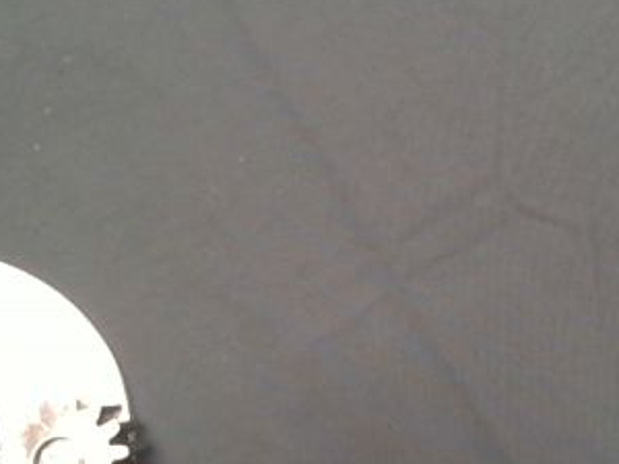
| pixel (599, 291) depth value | 0.292 metres |
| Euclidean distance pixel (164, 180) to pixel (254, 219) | 0.036 metres |
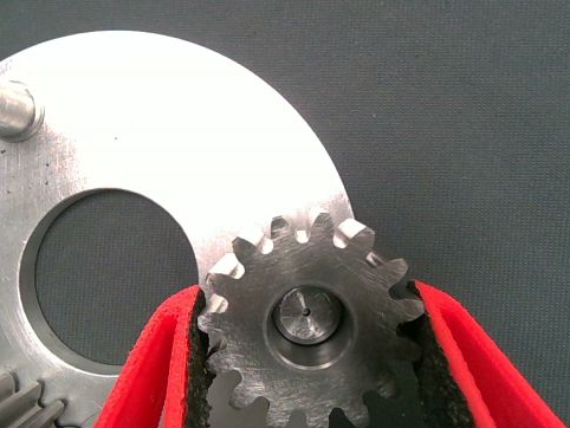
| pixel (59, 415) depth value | 0.122 metres |
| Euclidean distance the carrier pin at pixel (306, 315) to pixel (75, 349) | 0.079 metres |
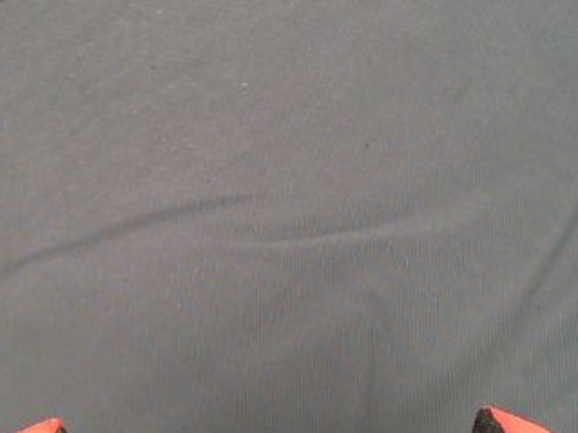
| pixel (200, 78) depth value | 0.254 metres |
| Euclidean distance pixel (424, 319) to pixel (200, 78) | 0.121 metres |
